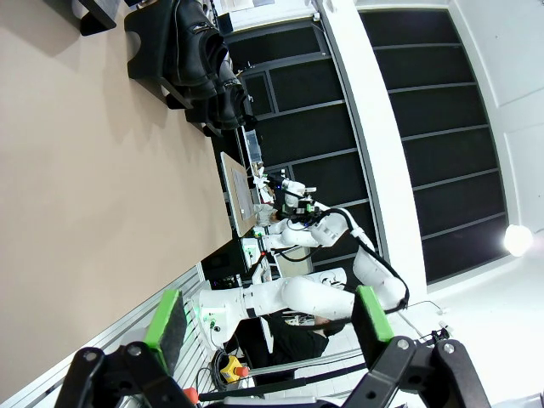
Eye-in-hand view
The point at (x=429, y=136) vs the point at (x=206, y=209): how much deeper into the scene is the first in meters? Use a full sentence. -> The additional distance from the camera to the point at (x=429, y=136), beyond the point at (x=206, y=209), is 3.31 meters.
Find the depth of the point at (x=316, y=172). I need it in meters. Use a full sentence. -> The point at (x=316, y=172) is at a depth of 4.75 meters.
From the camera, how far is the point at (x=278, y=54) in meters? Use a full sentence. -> The estimated depth of the point at (x=278, y=54) from the camera is 4.80 meters.
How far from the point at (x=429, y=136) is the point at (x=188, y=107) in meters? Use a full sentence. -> Measured point to point, the point at (x=188, y=107) and the point at (x=429, y=136) are 4.49 meters apart.
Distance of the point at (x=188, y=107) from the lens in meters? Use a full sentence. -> The point at (x=188, y=107) appears at a camera distance of 0.72 meters.
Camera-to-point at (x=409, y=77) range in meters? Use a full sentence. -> Measured from the camera, the point at (x=409, y=77) is 4.26 meters away.
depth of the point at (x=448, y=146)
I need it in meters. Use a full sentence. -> From where the picture was taken, the point at (x=448, y=146) is about 4.21 meters away.
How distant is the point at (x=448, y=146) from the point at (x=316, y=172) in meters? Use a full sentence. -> The actual distance between the point at (x=316, y=172) and the point at (x=448, y=146) is close to 2.17 meters.
